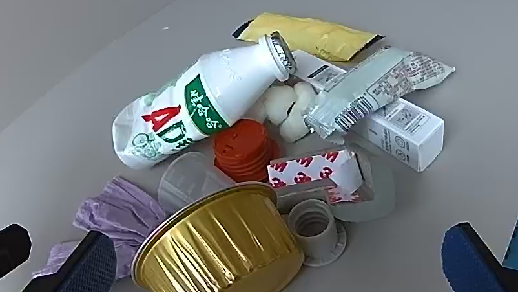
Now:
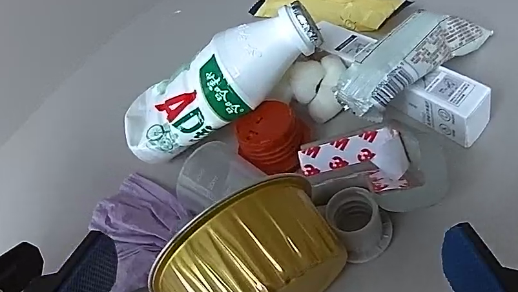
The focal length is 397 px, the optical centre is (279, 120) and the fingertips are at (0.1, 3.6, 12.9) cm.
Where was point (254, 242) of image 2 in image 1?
[225, 237]
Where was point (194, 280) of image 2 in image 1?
[172, 266]
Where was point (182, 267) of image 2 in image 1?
[163, 255]
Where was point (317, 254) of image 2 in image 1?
[278, 251]
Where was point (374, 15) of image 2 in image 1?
[347, 48]
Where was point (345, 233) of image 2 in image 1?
[304, 238]
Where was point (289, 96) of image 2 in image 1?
[263, 116]
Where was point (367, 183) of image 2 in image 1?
[325, 196]
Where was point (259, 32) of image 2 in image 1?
[241, 57]
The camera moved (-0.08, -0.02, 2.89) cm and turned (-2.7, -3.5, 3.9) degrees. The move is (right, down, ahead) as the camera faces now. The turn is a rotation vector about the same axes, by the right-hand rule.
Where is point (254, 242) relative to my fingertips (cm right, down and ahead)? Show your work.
In image 1: (225, 237)
Lens distortion: small
Corrected for the turn = (225, 237) rotated by (2.7, 3.5, -3.9) degrees = (257, 219)
Disparity in y = 219 - 242 = -23 px
Pixels from centre = 219 - 120 = 99 px
Depth = (focal length * move down - pixels from centre * move ahead) / disparity = (397 * (-0.02) - 99 * 2.89) / (-23) = (-7.94 - 286.11) / (-23) = -294.05 / (-23) = 12.8 cm
Right of the camera ≈ -0.9 cm
Down from the camera ≈ 4.1 cm
Offset = (right, down, depth) - fingertips = (-0.9, 4.1, 12.8) - (0.1, 3.6, 12.9) = (-1.0, 0.5, -0.1) cm
Would closing now pinch that exact spot? yes
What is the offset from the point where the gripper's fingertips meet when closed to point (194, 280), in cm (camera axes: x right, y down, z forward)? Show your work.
In image 1: (172, 266)
Lens distortion: large, but it mostly cancels out here
Corrected for the turn = (172, 266) rotated by (2.7, 3.5, -3.9) degrees = (208, 249)
Disparity in y = 249 - 280 = -31 px
Pixels from centre = 249 - 120 = 129 px
Depth = (focal length * move down - pixels from centre * move ahead) / disparity = (397 * (-0.02) - 129 * 2.89) / (-31) = (-7.94 - 372.81) / (-31) = -380.75 / (-31) = 12.3 cm
Right of the camera ≈ -2.9 cm
Down from the camera ≈ 5.4 cm
Offset = (right, down, depth) - fingertips = (-2.9, 5.4, 12.3) - (0.1, 3.6, 12.9) = (-3.0, 1.8, -0.6) cm
Would closing now pinch that exact spot? maybe
